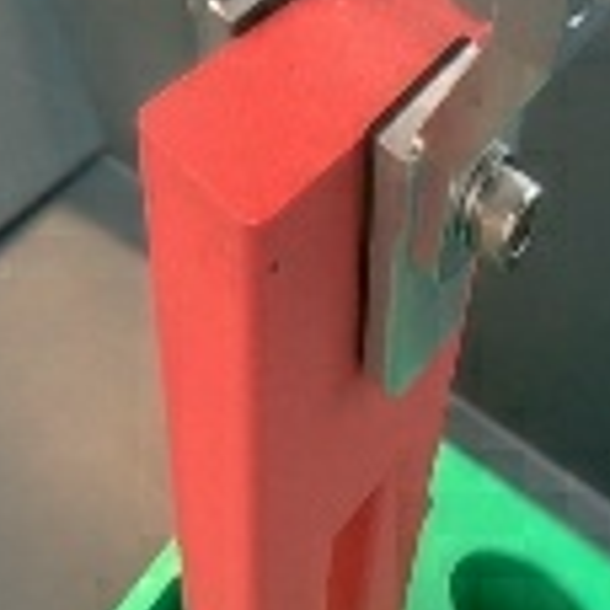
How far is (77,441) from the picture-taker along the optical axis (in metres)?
0.381

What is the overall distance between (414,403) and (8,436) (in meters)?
0.266

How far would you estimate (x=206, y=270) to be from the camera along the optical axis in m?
0.114

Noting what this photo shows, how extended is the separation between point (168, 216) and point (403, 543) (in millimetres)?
114

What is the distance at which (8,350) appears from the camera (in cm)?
41.1

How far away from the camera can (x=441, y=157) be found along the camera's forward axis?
0.112 meters

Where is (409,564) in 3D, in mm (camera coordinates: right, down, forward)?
(28, 52, 217)

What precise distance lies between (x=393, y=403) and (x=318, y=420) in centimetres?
2.6

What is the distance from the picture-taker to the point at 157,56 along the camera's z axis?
0.463 m

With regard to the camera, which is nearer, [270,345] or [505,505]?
[270,345]

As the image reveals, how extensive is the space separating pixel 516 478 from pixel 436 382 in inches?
8.92

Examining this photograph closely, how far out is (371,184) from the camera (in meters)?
0.119

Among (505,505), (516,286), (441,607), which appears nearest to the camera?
(441,607)

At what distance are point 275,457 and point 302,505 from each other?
1.7 cm

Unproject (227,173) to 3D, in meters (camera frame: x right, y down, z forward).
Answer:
(-0.010, -0.012, 0.108)

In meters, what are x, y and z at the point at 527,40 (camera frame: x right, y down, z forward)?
(0.027, -0.024, 0.107)

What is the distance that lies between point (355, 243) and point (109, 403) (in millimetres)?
293

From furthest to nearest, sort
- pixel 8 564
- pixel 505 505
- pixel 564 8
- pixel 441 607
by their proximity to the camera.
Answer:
pixel 8 564 > pixel 505 505 > pixel 441 607 > pixel 564 8

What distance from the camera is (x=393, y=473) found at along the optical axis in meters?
0.177

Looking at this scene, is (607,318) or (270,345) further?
(607,318)

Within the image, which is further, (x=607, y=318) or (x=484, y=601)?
(x=607, y=318)

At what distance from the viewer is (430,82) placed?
4.61 inches

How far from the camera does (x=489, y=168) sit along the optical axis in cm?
11.6
